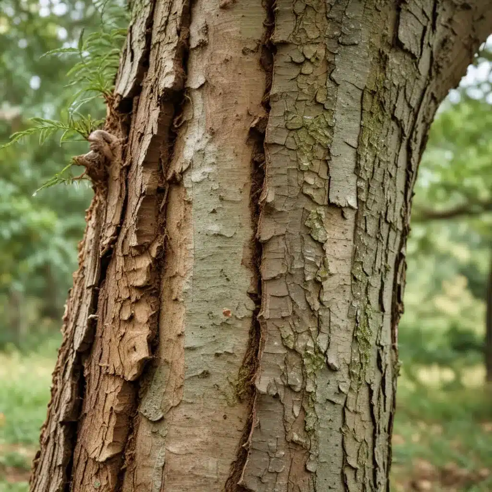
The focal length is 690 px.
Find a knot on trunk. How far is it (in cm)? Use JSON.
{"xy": [98, 157], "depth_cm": 106.6}
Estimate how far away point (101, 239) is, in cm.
106.1
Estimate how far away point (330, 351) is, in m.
0.973
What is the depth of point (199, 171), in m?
1.001
